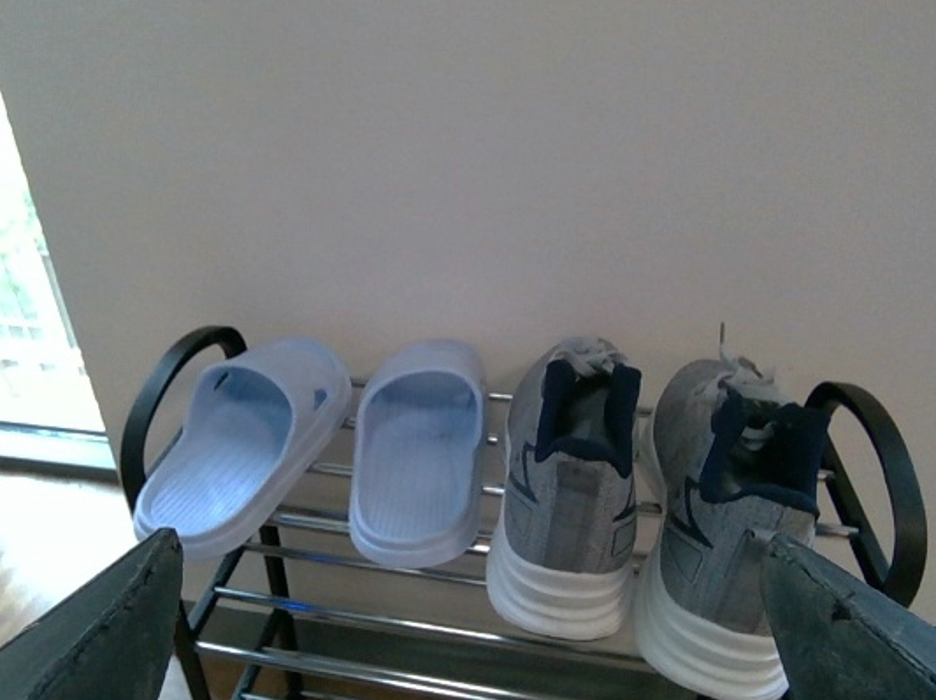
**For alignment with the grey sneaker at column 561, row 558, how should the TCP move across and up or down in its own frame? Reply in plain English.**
The alignment correction needed for the grey sneaker at column 561, row 558 in gripper coordinates is 6.6 cm right and 18.3 cm down.

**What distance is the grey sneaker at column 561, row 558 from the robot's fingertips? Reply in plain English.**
The distance from the fingertips to the grey sneaker at column 561, row 558 is 27.4 cm.

